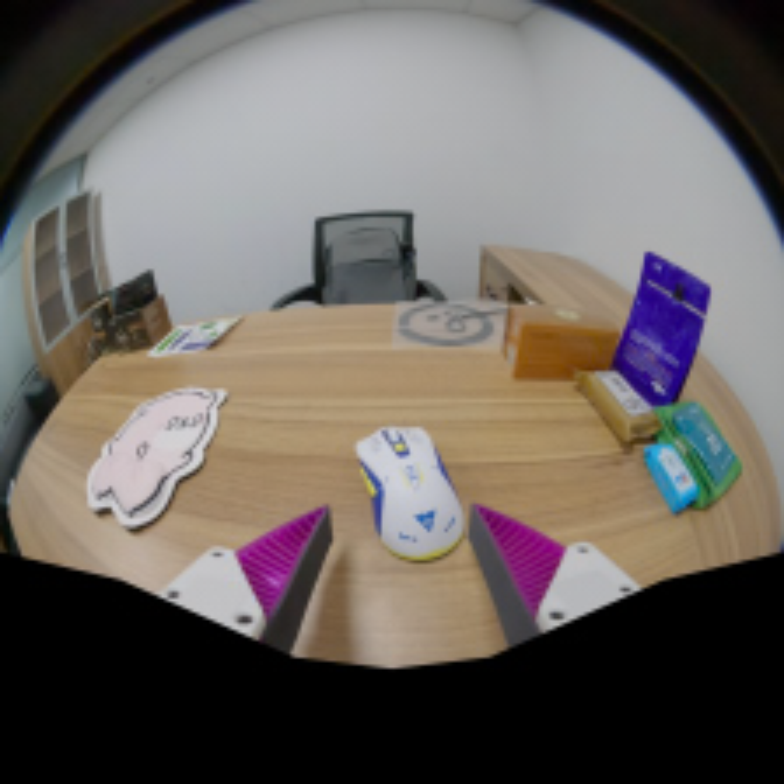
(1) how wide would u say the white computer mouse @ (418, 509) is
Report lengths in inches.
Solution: 2.1 inches
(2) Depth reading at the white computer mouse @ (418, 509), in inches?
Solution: 7.5 inches
